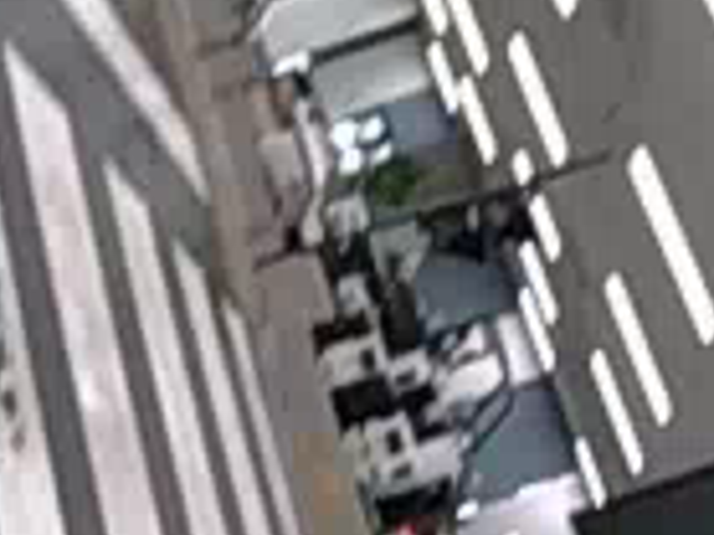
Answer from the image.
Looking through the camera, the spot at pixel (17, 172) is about 138 inches away.
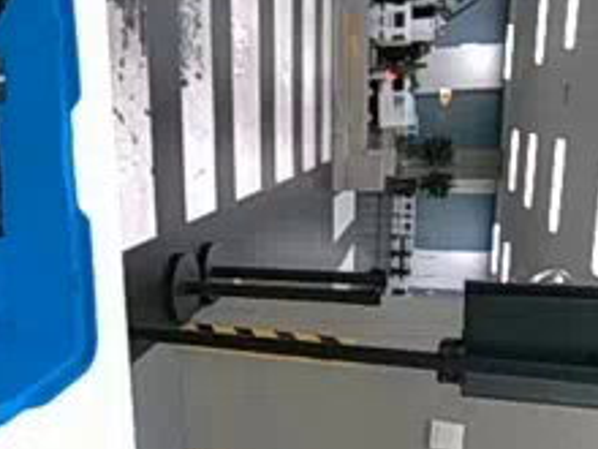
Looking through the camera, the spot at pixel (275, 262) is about 174 inches away.
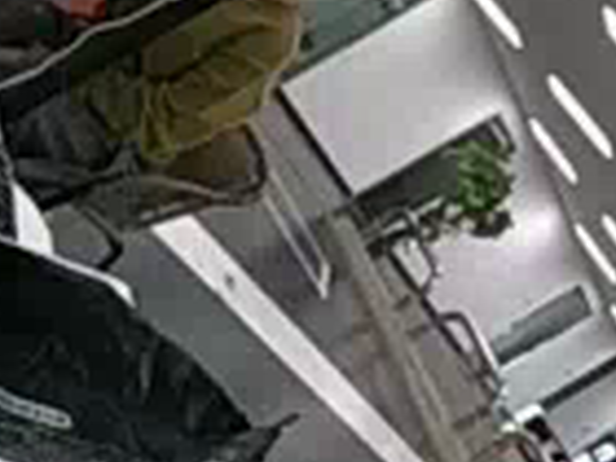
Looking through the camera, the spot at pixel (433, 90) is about 304 inches away.
